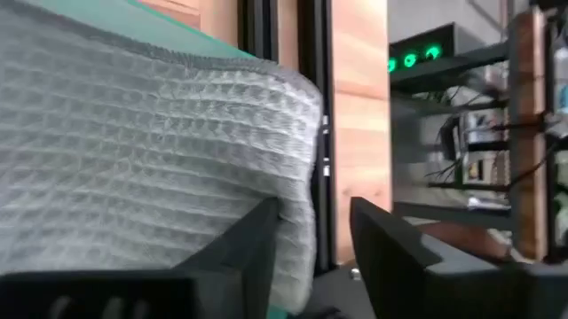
From the tips of the fingers, how far is it to the grey waffle-weave towel located at (134, 168)? 9.0 centimeters
